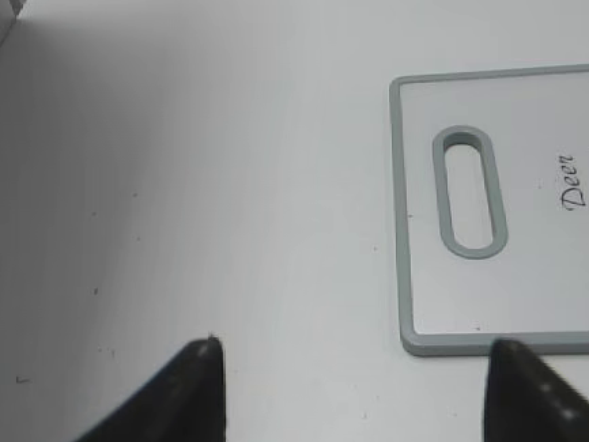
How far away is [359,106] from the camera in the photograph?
48.4 cm

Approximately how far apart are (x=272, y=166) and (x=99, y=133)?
0.133 m

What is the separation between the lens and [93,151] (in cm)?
48.4

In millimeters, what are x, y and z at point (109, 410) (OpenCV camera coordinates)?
(-96, 98, 359)

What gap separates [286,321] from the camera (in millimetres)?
380

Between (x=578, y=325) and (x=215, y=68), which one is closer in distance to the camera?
(x=578, y=325)

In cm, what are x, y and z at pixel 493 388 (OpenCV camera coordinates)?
(3.3, 2.8, 11.0)

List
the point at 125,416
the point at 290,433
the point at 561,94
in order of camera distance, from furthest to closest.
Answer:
the point at 561,94 > the point at 290,433 > the point at 125,416

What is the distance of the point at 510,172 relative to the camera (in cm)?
42.2

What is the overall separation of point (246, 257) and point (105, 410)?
0.115 meters

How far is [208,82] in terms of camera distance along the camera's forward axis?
1.706 ft

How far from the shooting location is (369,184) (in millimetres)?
436

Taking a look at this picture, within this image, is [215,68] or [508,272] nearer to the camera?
[508,272]

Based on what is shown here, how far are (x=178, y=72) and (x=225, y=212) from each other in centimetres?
15.4

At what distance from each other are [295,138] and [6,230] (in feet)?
0.648

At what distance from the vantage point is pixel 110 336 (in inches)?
15.22

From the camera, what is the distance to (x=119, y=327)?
1.282ft

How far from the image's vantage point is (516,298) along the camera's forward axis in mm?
364

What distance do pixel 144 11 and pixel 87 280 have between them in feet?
0.916

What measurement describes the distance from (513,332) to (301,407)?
4.69 inches

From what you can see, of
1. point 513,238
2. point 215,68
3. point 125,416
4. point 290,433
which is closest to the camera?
point 125,416

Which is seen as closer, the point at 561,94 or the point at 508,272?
the point at 508,272

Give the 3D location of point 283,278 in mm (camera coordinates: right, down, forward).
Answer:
(-6, 34, 398)
